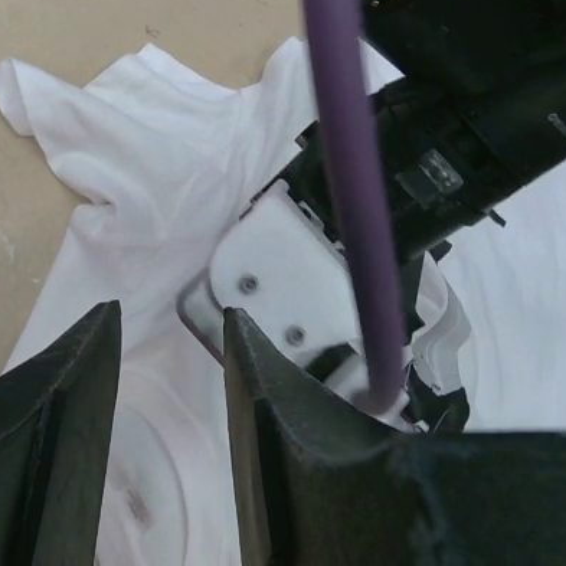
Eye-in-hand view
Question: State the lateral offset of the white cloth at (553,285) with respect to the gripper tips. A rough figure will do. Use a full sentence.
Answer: For the fingers to line up with the white cloth at (553,285), the hand should shift 29 centimetres to the right.

